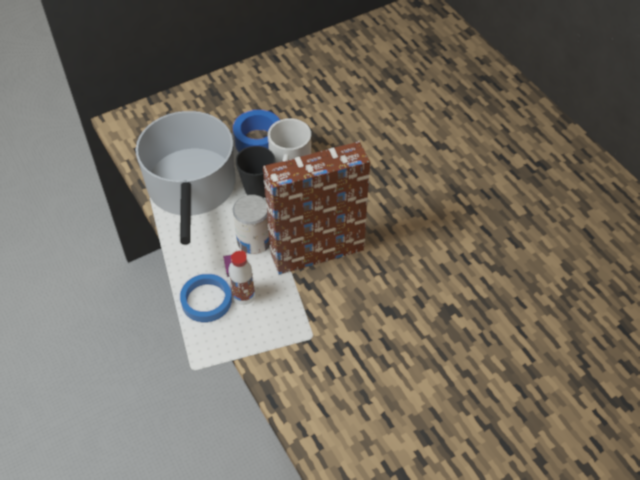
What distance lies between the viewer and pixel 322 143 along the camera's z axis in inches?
73.73

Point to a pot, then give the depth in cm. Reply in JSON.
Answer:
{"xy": [187, 158], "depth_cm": 184.0}

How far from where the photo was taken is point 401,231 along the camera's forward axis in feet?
5.653

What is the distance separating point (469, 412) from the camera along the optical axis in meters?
1.480

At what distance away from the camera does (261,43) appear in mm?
2154

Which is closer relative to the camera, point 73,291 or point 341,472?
point 341,472

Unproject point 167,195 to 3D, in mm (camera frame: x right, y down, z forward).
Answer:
(-315, -92, 1699)

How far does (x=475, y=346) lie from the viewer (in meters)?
1.560

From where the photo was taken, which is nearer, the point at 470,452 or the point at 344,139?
the point at 470,452

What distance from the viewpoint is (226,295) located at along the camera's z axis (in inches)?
62.97

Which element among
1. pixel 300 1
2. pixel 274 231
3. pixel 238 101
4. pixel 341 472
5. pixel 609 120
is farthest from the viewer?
pixel 300 1

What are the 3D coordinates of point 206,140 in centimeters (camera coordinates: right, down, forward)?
(-25.3, -22.2, 183.0)

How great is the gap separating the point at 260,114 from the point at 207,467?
929mm

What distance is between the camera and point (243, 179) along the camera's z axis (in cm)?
172.2

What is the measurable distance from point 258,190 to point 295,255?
19.9 cm

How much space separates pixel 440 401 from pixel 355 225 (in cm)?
37.4

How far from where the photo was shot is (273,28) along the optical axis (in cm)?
213.9

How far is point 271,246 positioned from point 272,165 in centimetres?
22.8
